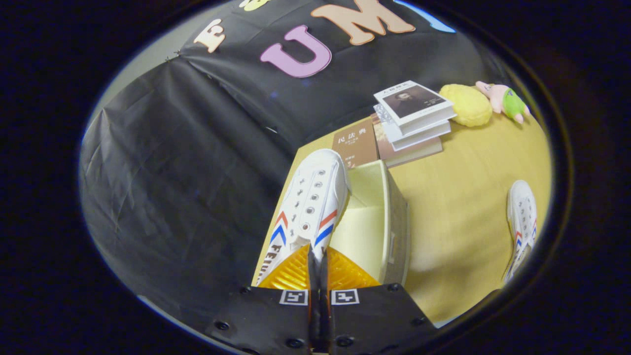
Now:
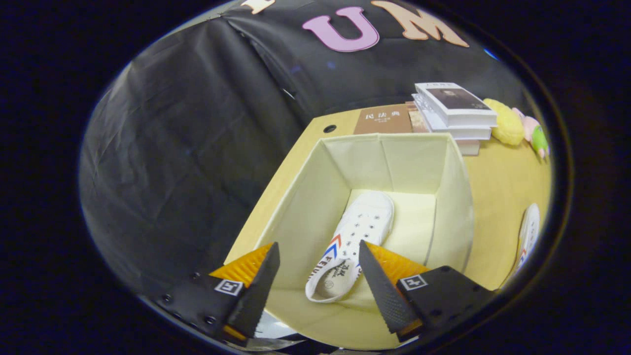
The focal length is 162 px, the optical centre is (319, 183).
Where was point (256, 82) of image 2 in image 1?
[237, 126]
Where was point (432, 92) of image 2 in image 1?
[387, 101]
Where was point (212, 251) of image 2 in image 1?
[238, 280]
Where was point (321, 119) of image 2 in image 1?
[304, 149]
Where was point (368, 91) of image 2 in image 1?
[338, 111]
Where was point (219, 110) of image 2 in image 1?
[213, 159]
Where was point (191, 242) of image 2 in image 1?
[219, 276]
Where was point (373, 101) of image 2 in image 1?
[348, 117]
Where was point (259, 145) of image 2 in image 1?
[257, 183]
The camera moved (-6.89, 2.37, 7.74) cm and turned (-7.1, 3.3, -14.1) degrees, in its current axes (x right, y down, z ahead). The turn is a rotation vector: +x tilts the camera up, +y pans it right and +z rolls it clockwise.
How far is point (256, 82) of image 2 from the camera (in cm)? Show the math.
Same point in image 1: (237, 126)
Lens distortion: too large to triangulate
Depth ≈ 61.7 cm
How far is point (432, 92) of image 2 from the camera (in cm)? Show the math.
Same point in image 1: (387, 101)
Lens distortion: too large to triangulate
Depth ≈ 30.8 cm
